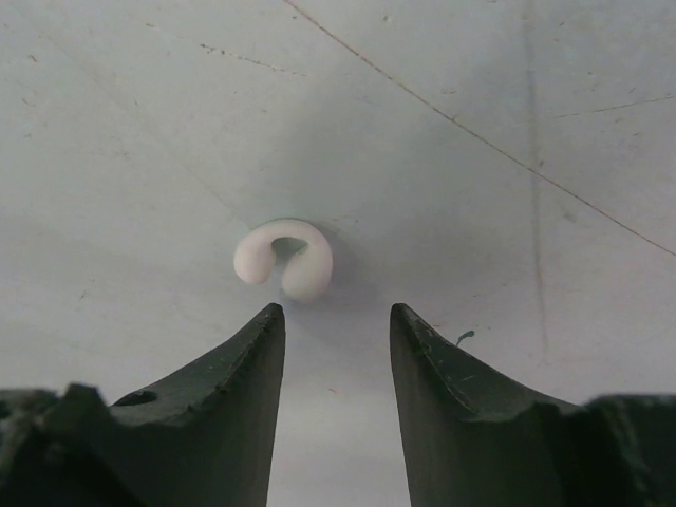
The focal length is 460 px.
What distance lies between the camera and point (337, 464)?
27.1 cm

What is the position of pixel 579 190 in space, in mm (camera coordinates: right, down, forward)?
(67, -17, 126)

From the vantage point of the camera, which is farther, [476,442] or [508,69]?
[508,69]

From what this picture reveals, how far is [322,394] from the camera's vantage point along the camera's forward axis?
20.5 centimetres

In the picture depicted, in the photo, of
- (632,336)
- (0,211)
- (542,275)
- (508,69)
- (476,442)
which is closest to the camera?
(476,442)

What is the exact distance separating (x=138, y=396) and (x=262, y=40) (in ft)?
0.24

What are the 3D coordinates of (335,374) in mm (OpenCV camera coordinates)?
(-1, 51, 192)

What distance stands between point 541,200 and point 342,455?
195 millimetres

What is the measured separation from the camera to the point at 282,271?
14.3 centimetres

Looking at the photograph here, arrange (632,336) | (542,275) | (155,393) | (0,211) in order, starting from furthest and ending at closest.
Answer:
1. (632,336)
2. (542,275)
3. (0,211)
4. (155,393)

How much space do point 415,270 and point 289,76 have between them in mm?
75

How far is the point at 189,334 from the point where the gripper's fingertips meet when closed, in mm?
57

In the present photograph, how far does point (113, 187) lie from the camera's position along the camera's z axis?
11.7 cm

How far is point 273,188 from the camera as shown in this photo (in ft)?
0.39

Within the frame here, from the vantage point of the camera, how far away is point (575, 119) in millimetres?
110

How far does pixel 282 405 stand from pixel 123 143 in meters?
0.14

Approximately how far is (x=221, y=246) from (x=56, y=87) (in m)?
0.06

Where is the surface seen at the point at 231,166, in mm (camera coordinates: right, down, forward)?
(-27, -22, 115)

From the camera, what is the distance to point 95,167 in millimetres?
112

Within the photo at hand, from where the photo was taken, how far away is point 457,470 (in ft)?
0.21

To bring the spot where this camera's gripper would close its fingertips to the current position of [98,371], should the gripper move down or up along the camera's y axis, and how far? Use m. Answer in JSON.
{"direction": "down", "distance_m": 0.029}

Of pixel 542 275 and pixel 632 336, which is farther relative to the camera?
pixel 632 336

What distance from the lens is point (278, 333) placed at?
0.447ft

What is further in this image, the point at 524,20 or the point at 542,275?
the point at 542,275

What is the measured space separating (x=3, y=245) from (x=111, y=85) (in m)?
0.07

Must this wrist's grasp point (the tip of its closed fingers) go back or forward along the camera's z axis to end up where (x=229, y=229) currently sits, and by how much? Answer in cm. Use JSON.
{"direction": "back", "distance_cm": 1.9}

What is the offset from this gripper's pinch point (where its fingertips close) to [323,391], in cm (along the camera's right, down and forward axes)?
(-0.5, 4.4, 5.4)
